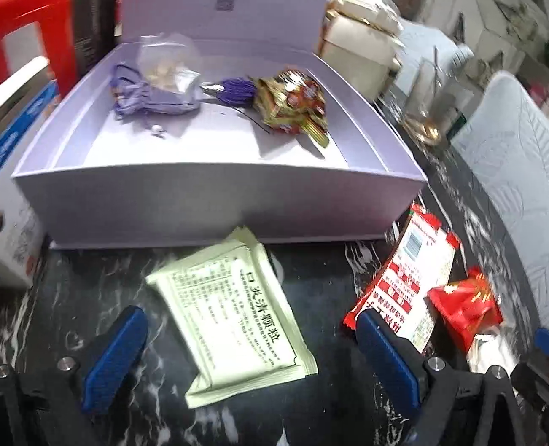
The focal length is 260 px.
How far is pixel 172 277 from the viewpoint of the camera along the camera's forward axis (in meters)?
0.106

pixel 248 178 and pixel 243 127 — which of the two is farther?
pixel 243 127

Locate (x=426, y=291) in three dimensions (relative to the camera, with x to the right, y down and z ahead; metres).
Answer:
(0.101, 0.043, 0.145)

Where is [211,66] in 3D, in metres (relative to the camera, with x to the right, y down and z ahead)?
(-0.066, -0.176, 0.245)

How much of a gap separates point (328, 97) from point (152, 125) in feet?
0.562

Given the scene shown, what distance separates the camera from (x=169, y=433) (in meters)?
0.077

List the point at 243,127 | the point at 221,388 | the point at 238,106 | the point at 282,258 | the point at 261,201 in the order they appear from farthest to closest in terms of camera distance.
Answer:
the point at 238,106 → the point at 243,127 → the point at 282,258 → the point at 261,201 → the point at 221,388

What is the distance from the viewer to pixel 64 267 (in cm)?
10.7

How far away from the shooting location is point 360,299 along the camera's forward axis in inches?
5.32

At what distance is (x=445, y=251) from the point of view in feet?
0.570

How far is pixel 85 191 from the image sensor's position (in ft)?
0.293

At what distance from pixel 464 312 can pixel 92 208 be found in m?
0.215

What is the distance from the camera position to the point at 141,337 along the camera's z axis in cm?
9.2

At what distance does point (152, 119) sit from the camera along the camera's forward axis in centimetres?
19.5

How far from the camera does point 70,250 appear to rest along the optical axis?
0.114 m

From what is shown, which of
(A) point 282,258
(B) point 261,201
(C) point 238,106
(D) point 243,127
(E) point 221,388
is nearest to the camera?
(E) point 221,388

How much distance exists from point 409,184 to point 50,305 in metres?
0.209

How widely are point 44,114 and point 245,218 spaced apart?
0.143m

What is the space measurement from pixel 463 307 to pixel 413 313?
3.7 cm

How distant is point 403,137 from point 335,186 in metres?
0.251

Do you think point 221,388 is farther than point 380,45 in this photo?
No

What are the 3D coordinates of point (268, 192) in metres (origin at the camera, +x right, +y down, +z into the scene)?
(-0.003, -0.014, 0.117)

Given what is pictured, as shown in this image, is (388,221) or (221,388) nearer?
(221,388)
